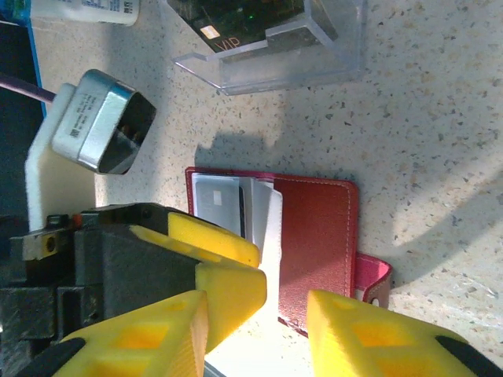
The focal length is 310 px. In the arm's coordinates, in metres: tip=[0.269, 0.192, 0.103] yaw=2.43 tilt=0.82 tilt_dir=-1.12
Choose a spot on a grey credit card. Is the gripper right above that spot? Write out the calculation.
Grey credit card: pixel (217, 203)
Spot straight below the gripper: (384, 235)
Error right in the image ≈ -0.121 m
Error up in the image ≈ 0.003 m
Image right, in the arm's axes = (cos(yaw), sin(yaw)) = (cos(2.43), sin(2.43)) = (-0.757, 0.653)
Image up, in the arm's axes = (-sin(yaw), cos(yaw)) = (-0.653, -0.757)
Move = error right · image right + error up · image up = -0.121 · (-0.757, 0.653) + 0.003 · (-0.653, -0.757) = (0.090, -0.081) m
Goal = tip + move = (0.269, 0.192) + (0.090, -0.081) = (0.359, 0.111) m
Length of the move = √(0.090² + (-0.081)²) = 0.121 m
Lined up (within 0.02 m)? 0.121 ≥ 0.02, so no
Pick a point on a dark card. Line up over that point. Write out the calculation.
Dark card: pixel (236, 20)
Spot straight below the gripper: (384, 235)
Error right in the image ≈ -0.074 m
Error up in the image ≈ 0.115 m
Image right, in the arm's axes = (cos(yaw), sin(yaw)) = (cos(2.43), sin(2.43)) = (-0.757, 0.653)
Image up, in the arm's axes = (-sin(yaw), cos(yaw)) = (-0.653, -0.757)
Move = error right · image right + error up · image up = -0.074 · (-0.757, 0.653) + 0.115 · (-0.653, -0.757) = (-0.019, -0.135) m
Goal = tip + move = (0.269, 0.192) + (-0.019, -0.135) = (0.250, 0.057) m
Length of the move = √((-0.019)² + (-0.135)²) = 0.136 m
Lined up to begin with (within 0.02 m)? 0.136 ≥ 0.02, so no
